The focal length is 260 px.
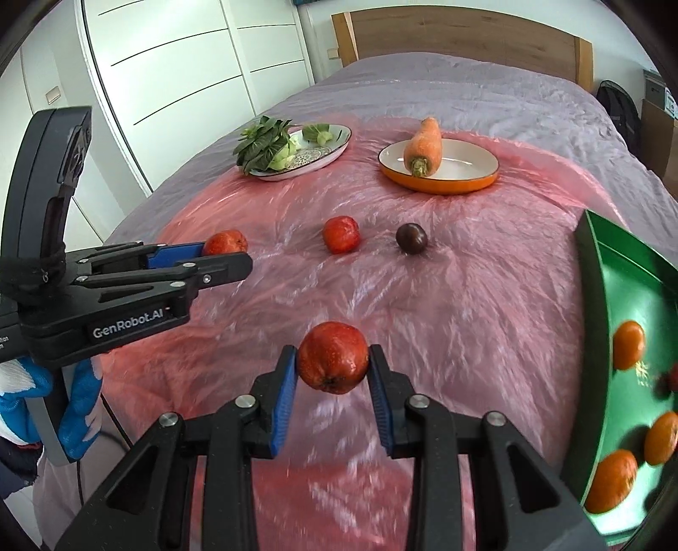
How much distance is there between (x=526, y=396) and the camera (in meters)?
0.114

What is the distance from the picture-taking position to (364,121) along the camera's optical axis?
428 millimetres

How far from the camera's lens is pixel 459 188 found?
0.254m

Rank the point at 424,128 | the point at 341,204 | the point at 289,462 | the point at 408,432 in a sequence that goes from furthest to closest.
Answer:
the point at 424,128, the point at 341,204, the point at 289,462, the point at 408,432

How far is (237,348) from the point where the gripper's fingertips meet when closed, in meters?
0.093

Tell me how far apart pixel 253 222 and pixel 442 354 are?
0.244 meters

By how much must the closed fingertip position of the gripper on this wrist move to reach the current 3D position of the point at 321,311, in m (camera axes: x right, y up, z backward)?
(-0.008, 0.016, -0.067)

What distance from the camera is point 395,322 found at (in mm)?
174

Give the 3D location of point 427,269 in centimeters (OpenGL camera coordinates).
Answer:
(7.6, 1.1, -19.5)

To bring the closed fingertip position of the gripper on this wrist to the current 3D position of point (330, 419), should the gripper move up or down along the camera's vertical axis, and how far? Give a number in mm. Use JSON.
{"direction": "down", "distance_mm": 43}

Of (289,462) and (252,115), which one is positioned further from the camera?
(252,115)

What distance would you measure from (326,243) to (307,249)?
0.86 inches

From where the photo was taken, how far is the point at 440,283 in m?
0.182

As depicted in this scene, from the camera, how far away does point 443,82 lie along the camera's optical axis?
0.698 meters

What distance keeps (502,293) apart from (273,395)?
167mm

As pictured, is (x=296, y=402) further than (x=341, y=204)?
No

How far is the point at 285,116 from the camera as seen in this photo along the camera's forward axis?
607 mm

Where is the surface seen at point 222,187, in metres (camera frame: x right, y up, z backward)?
(-0.178, 0.158, -0.383)

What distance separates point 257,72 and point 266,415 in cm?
154.1

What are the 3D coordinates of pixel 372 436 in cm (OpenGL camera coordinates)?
(2.3, -8.5, -12.7)

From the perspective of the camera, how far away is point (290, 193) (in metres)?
0.318

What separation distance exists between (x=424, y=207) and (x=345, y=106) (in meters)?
0.505

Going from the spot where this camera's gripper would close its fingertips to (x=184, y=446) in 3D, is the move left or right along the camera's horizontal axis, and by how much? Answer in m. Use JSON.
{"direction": "left", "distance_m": 0.046}

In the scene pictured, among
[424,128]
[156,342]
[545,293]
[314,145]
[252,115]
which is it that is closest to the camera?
[545,293]

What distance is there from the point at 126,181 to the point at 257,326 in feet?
3.506

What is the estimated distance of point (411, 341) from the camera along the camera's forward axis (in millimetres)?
162

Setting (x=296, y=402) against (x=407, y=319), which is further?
(x=407, y=319)
